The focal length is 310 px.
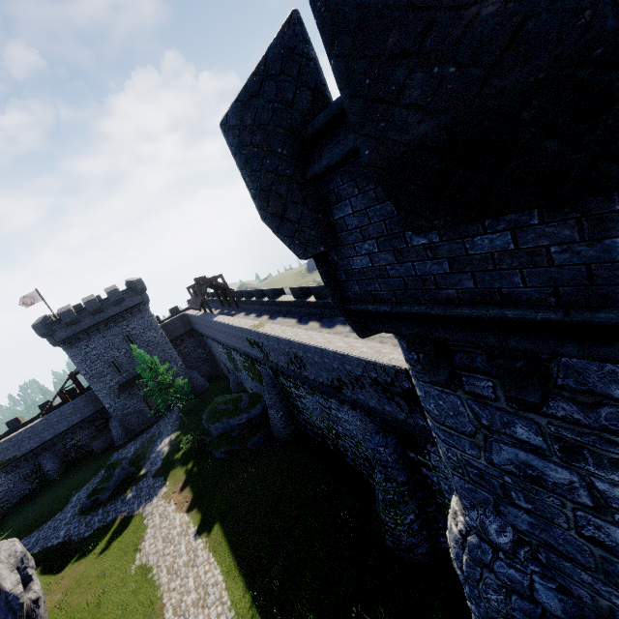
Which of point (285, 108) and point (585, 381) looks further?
point (285, 108)

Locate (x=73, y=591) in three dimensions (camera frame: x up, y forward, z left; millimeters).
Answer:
(-17863, 19609, 14922)

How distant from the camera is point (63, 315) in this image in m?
34.4

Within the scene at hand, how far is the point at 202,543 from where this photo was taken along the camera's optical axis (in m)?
19.4

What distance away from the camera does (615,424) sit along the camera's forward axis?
2.75 m

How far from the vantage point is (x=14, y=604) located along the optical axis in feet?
49.9

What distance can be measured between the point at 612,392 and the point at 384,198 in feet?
8.45

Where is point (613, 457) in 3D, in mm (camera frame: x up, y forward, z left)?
(-1399, 2916, -2866)

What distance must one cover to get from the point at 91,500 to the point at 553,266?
37.2 meters

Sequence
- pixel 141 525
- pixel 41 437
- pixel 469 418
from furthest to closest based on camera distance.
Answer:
pixel 41 437
pixel 141 525
pixel 469 418

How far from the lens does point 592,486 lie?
10.6 ft

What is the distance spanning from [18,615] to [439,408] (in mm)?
23576

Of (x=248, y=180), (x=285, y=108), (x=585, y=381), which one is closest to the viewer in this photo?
(x=585, y=381)

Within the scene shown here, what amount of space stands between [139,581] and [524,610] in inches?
888

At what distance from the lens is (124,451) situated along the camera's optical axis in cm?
3547

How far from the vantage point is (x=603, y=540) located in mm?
3480

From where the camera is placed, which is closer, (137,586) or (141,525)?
(137,586)

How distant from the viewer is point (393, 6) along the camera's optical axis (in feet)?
5.19

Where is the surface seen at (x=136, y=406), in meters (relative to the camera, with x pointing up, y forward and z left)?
(-12.34, 39.28, 21.91)

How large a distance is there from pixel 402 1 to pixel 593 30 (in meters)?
0.87

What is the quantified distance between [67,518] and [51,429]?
14724 millimetres

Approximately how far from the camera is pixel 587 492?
10.9 feet

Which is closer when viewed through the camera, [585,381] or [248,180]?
[585,381]
